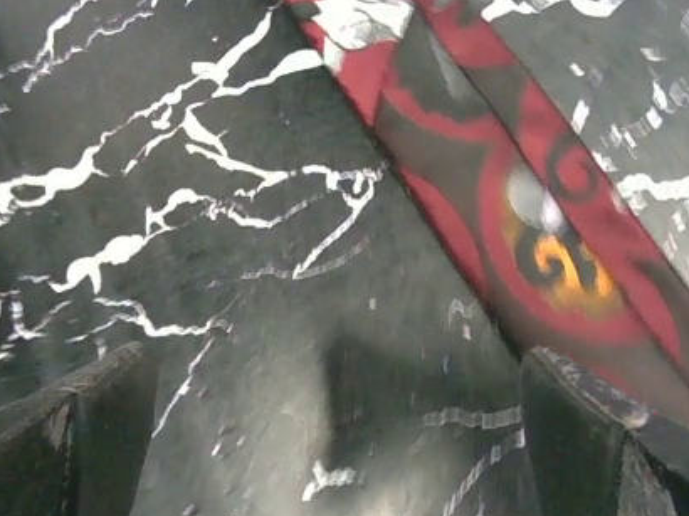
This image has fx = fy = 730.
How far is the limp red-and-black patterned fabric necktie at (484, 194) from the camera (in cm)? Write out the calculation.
Real size ~ 5.0 cm
Opposite edges: (436, 230), (573, 130)
Size in pixels = sqrt((573 - 436)**2 + (230 - 130)**2) = 170 px
Depth = focal length * real size / size in pixels = 730 * 5.0 / 170 = 21.5 cm
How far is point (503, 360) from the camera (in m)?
0.211
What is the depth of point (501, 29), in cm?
22.4
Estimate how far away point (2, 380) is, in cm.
24.4
